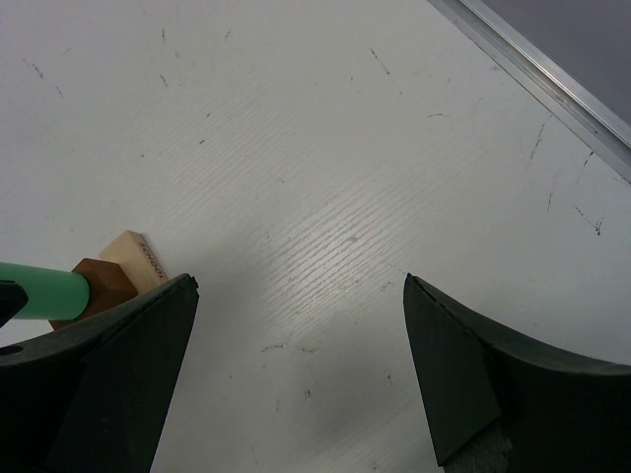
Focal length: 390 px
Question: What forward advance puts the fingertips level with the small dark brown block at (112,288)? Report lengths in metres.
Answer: Approx. 0.048 metres.

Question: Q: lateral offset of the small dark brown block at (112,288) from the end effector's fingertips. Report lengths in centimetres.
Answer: Left: 12.2 centimetres.

